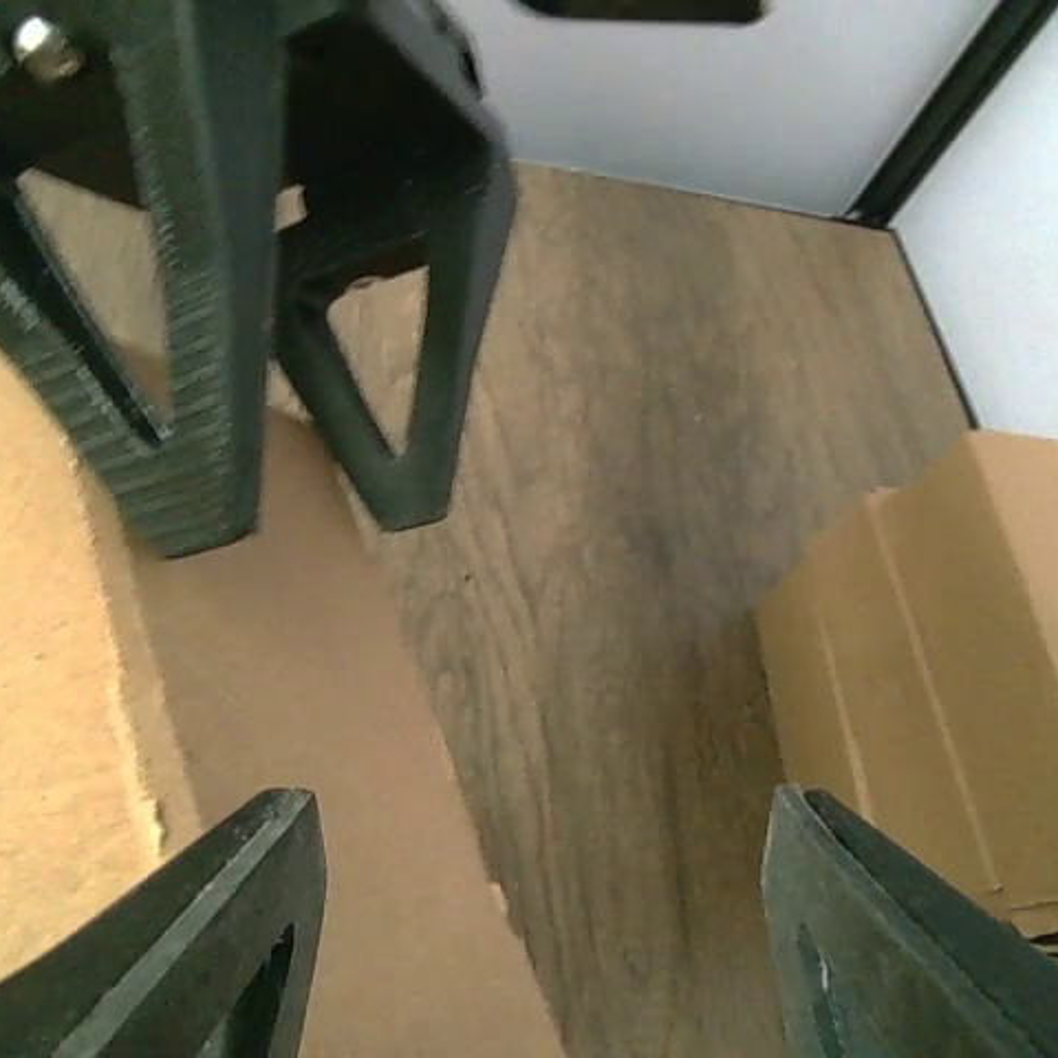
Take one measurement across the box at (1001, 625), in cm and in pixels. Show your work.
True span ≈ 18.1 cm
Opposite edges: (1001, 435), (1001, 887)
Span in pixels = 887 − 435 = 452 px
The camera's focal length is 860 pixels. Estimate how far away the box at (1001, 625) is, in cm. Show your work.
Distance from the camera = focal length × true span ÷ span in pixels = 860 × 18.1 ÷ 452 = 34.4 cm
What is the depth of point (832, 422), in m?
0.617
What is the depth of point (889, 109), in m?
0.734
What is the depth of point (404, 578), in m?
0.463
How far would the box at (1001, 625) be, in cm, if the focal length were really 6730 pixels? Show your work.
Distance from the camera = focal length × true span ÷ span in pixels = 6730 × 18.1 ÷ 452 = 269.5 cm
